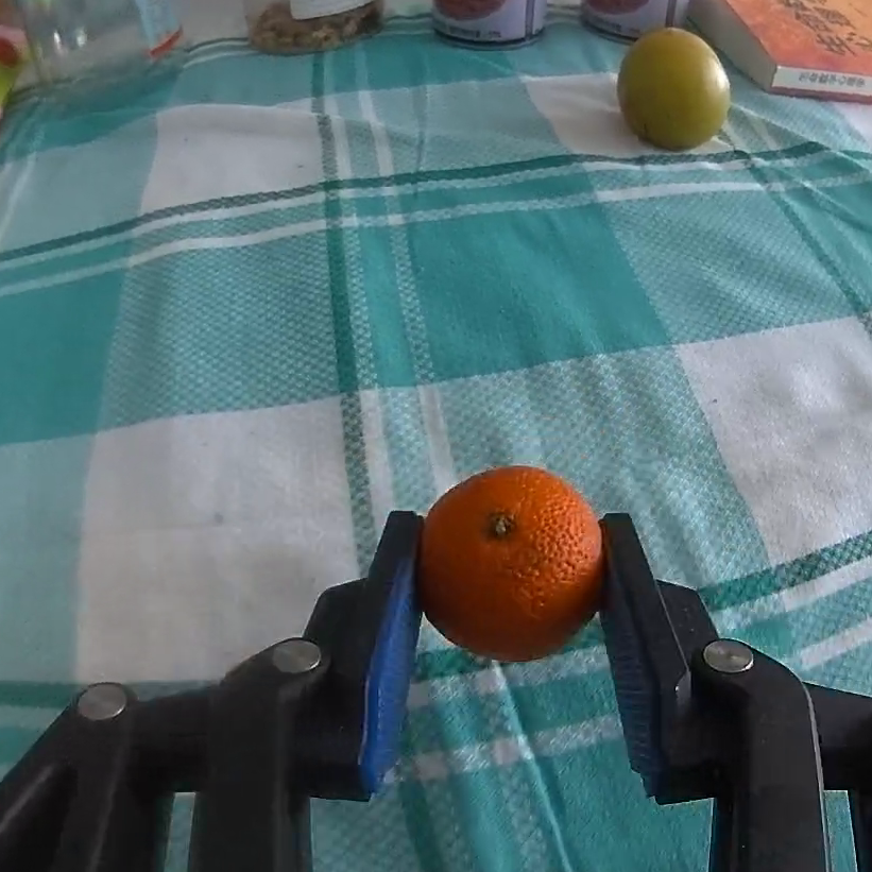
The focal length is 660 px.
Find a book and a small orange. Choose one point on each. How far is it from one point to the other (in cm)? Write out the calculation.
Book: pixel (805, 36), depth ≈ 31.4 cm
Small orange: pixel (510, 549), depth ≈ 9.9 cm
Offset in the image plane ≈ 27.6 cm
Depth offset = 31.4 − 9.9 = 21.5 cm
Straight-line distance = √(offset in the image plane² + depth offset²) = √(27.6² + 21.5²) = 35.0 cm
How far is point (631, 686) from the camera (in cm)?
8.0
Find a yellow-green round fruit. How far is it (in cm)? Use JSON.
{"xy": [674, 88], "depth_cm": 24.5}
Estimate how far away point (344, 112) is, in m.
0.274
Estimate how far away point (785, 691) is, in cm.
6.4
